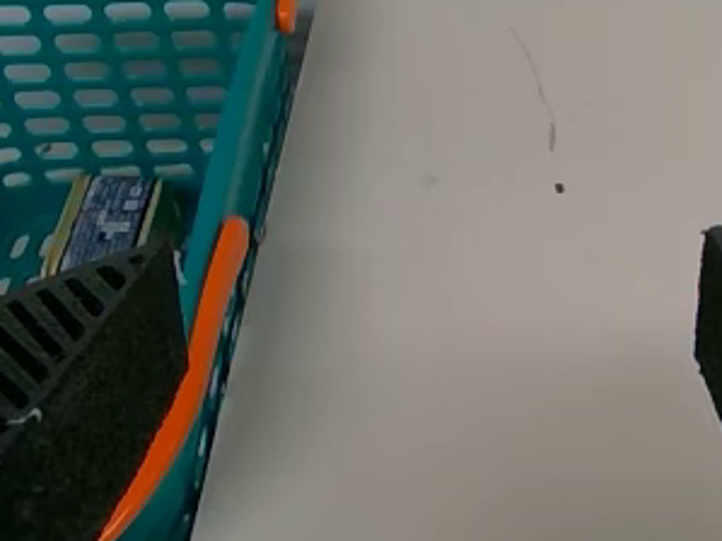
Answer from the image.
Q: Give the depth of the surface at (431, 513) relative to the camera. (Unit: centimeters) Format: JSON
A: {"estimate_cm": 31.5}
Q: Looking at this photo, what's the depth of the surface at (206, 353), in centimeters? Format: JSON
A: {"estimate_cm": 29.3}
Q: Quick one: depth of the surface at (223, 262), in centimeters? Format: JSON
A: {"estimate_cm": 31.3}
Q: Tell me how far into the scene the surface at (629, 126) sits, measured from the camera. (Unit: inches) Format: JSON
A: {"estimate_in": 16.9}
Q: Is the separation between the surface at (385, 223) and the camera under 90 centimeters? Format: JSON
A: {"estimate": true}
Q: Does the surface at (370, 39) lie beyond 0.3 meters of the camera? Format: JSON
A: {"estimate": true}
